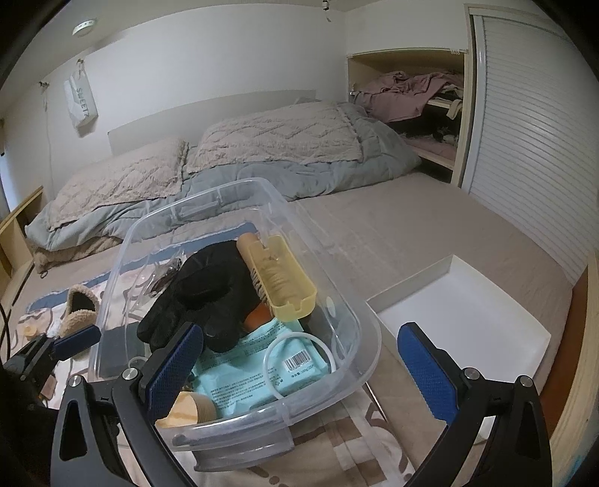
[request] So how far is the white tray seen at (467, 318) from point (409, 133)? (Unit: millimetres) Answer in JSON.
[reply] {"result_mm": 1026}
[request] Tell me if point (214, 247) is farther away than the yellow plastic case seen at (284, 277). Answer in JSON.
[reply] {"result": true}
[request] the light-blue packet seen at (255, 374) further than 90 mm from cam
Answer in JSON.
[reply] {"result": true}
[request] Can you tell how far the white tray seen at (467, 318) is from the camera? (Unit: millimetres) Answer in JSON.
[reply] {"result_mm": 374}
